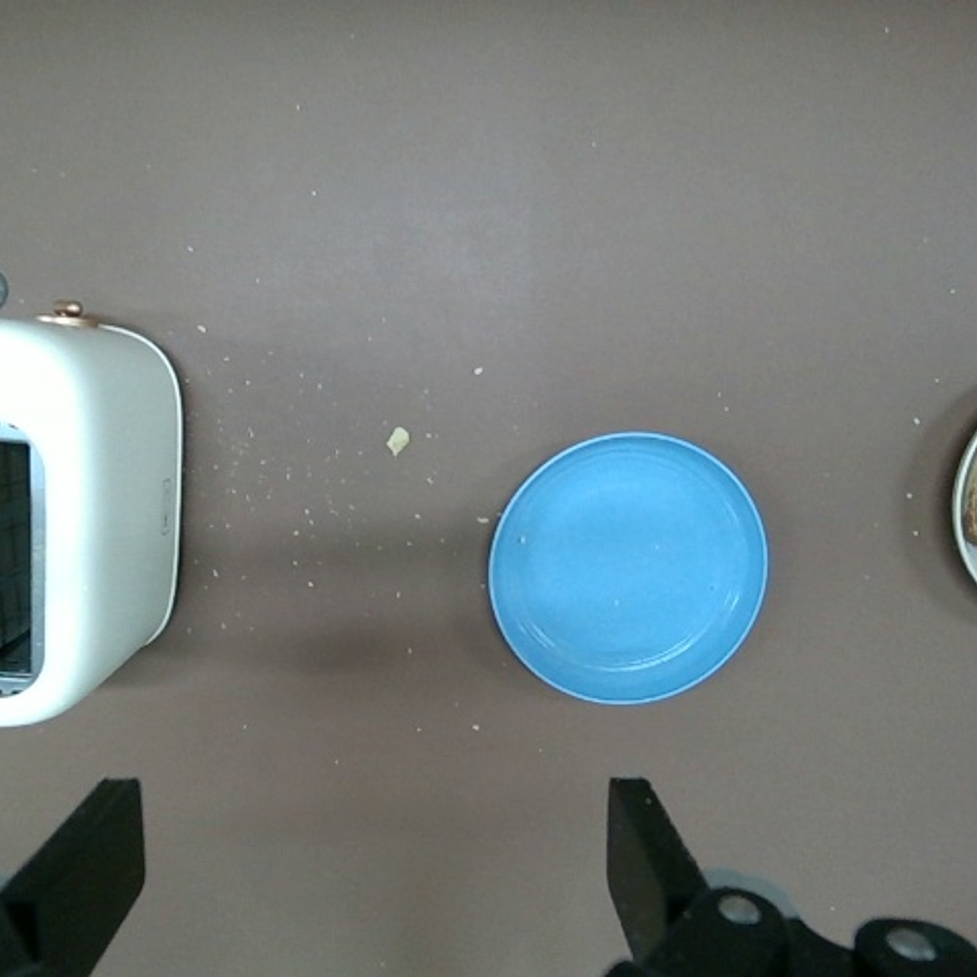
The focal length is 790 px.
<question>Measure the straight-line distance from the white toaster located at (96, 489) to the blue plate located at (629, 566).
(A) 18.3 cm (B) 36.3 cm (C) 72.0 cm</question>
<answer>B</answer>
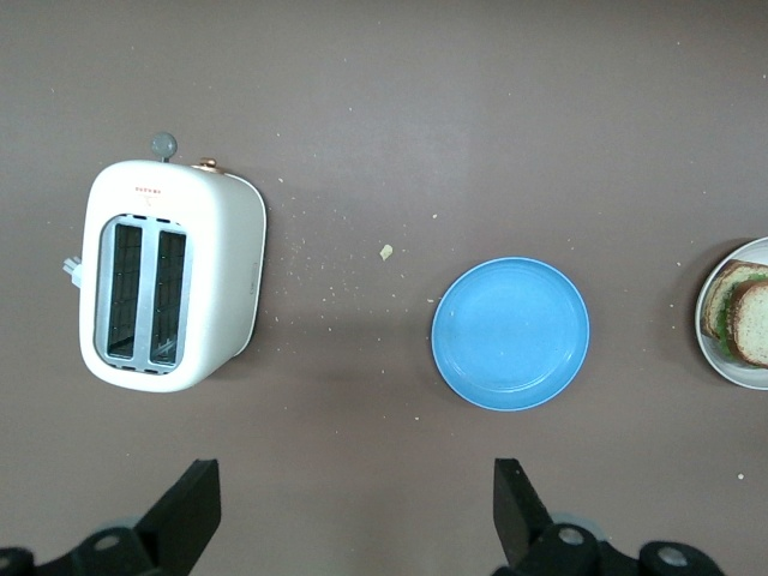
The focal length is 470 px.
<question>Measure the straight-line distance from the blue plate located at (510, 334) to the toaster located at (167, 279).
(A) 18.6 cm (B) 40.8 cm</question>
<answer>B</answer>
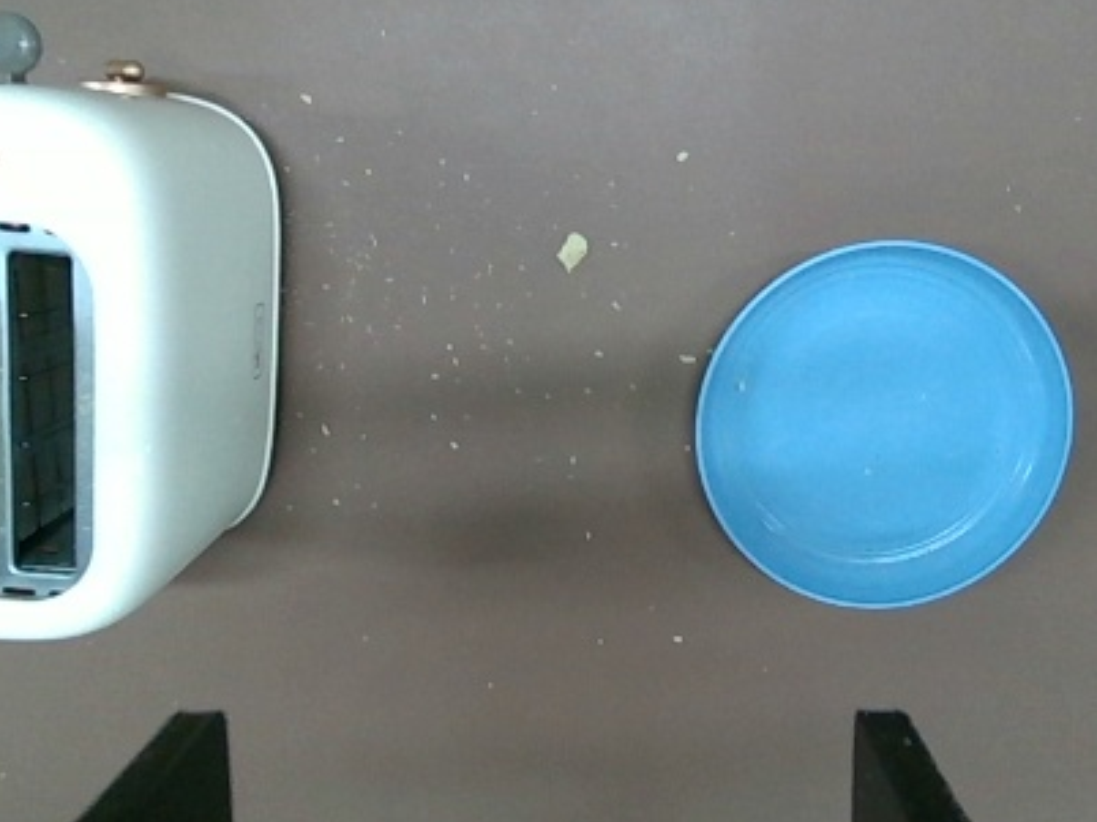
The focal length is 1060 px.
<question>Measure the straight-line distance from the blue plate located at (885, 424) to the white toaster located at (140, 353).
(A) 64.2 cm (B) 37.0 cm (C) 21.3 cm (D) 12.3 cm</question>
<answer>B</answer>
